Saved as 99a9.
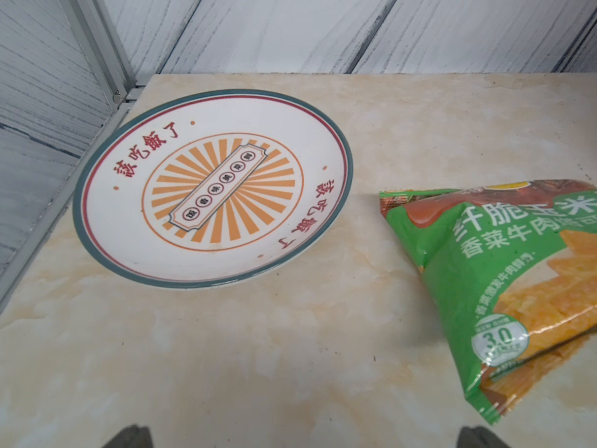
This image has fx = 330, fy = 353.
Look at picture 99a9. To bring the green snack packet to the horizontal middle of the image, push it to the left.
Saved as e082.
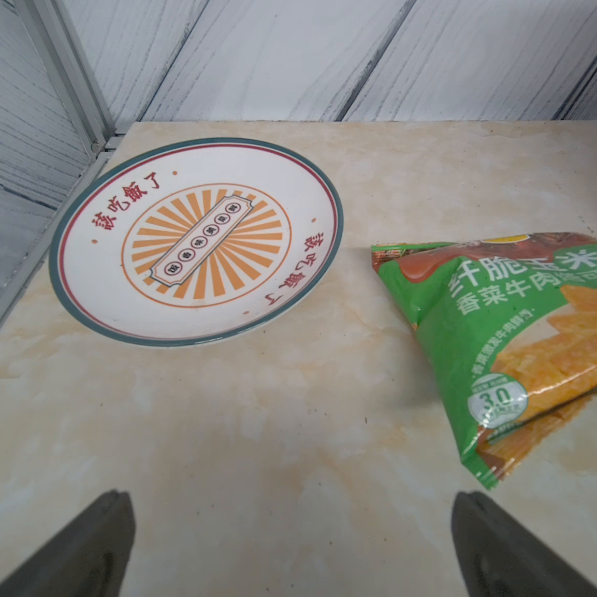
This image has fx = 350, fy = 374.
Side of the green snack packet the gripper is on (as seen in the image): left
